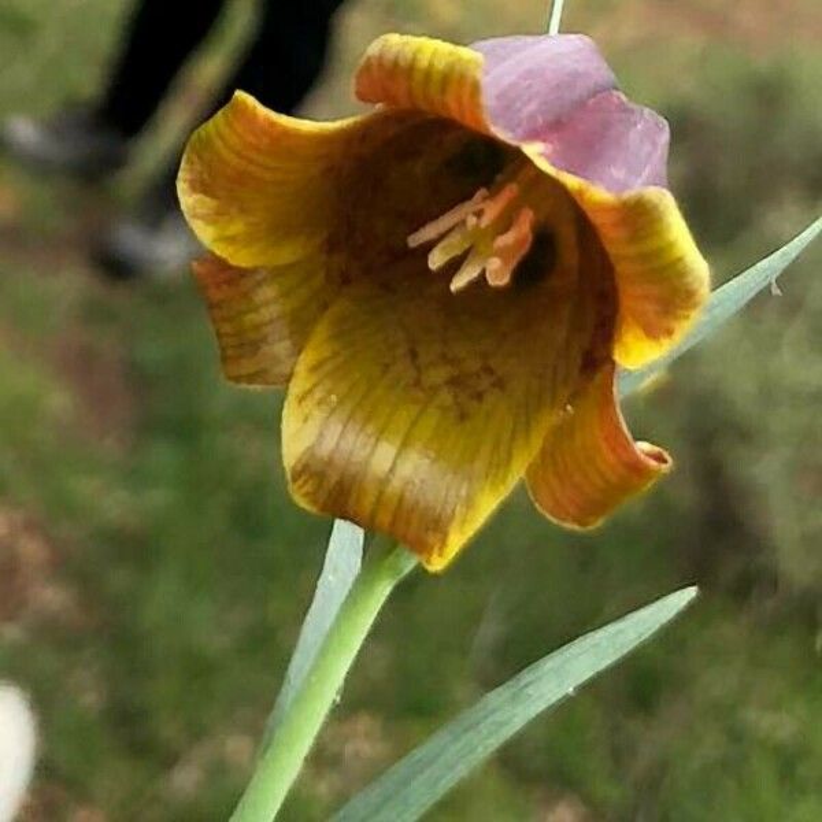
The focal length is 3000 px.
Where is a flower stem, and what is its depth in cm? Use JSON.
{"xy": [322, 687], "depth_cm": 21.6}
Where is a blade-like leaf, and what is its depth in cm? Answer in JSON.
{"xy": [321, 613], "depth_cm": 24.1}
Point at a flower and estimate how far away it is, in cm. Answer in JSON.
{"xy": [450, 281], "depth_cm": 21.8}
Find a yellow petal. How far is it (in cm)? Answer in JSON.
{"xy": [428, 403], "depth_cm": 20.9}
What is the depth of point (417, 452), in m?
0.206
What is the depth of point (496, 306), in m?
0.215
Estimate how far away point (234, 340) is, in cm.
21.4
